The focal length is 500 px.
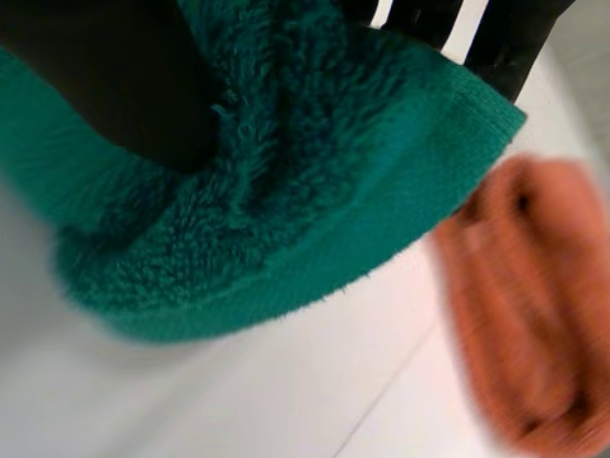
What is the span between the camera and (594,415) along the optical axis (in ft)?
0.934

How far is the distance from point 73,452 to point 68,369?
1.06 inches

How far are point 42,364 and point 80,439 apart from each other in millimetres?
29

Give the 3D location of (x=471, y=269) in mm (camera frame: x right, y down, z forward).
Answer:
(103, 25, 316)

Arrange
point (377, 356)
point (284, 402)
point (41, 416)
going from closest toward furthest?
1. point (41, 416)
2. point (284, 402)
3. point (377, 356)

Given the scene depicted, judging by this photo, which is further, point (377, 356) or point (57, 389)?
point (377, 356)

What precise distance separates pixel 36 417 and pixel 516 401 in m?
0.263

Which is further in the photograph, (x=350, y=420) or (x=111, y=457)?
(x=350, y=420)

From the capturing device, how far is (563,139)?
56.3 cm

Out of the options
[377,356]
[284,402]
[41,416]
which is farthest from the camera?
[377,356]

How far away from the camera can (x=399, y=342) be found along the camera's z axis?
0.291 m

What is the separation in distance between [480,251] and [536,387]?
85mm

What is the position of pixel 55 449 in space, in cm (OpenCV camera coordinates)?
(-8.2, 7.3, 16.5)

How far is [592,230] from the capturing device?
0.933 feet

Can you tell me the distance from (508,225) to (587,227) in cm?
4.1

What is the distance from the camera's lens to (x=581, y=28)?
0.582 metres

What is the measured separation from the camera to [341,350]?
0.261 meters

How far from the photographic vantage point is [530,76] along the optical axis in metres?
0.548

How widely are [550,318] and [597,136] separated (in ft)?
1.384

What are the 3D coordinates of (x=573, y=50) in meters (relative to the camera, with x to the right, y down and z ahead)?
(0.320, -0.213, 0.596)

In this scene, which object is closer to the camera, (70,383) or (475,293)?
(70,383)

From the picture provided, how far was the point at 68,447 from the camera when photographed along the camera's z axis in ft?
0.550

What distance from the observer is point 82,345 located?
0.583 feet
